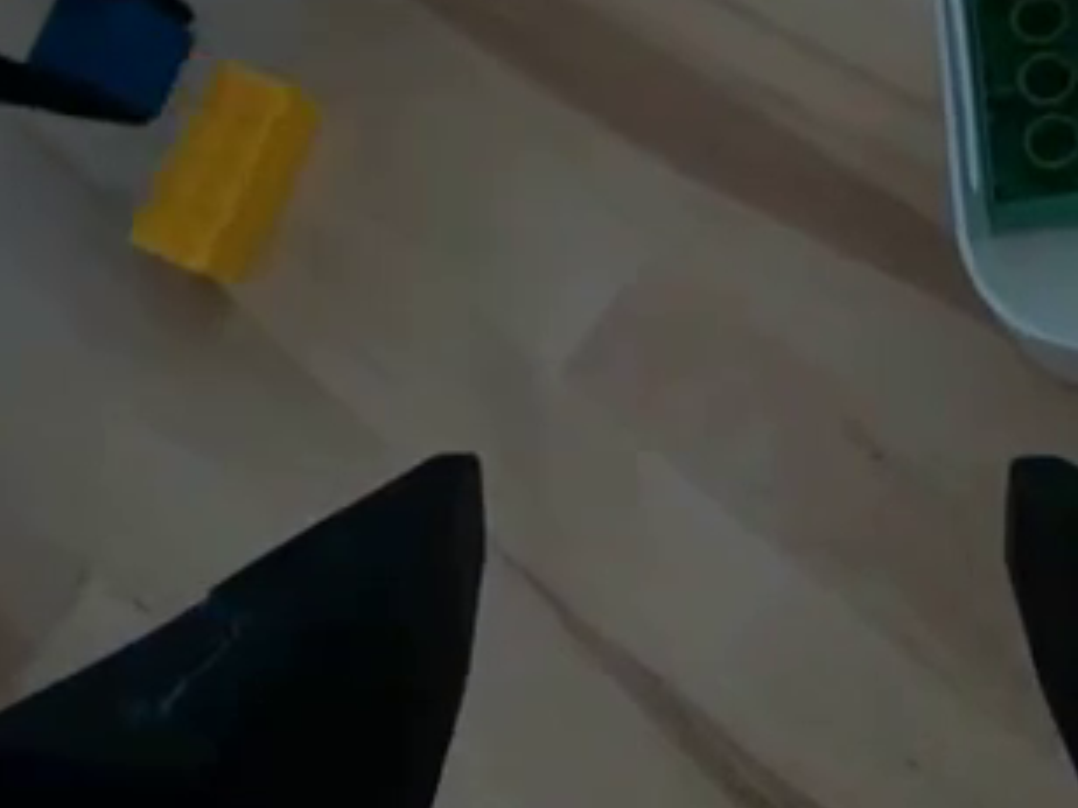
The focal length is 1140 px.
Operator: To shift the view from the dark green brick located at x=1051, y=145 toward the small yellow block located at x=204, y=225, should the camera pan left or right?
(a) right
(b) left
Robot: (b)
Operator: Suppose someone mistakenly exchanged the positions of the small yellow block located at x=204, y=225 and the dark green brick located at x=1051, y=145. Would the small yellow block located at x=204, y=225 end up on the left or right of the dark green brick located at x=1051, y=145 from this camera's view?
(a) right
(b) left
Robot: (a)
